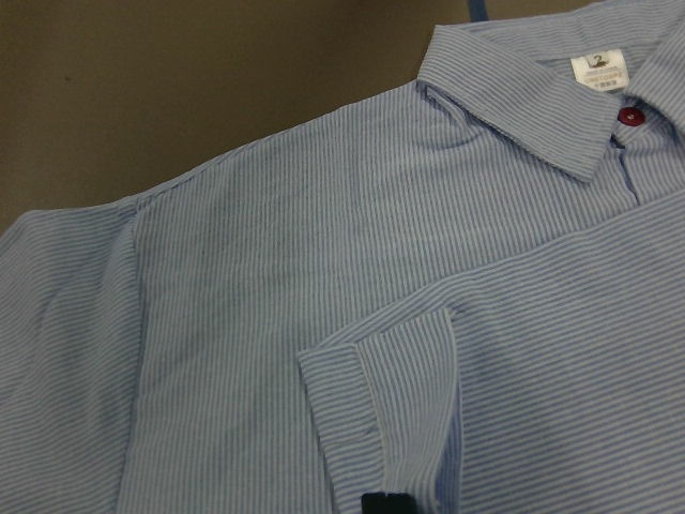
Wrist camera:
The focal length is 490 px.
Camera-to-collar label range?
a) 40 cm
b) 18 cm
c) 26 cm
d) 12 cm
c

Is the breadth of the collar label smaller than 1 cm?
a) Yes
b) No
b

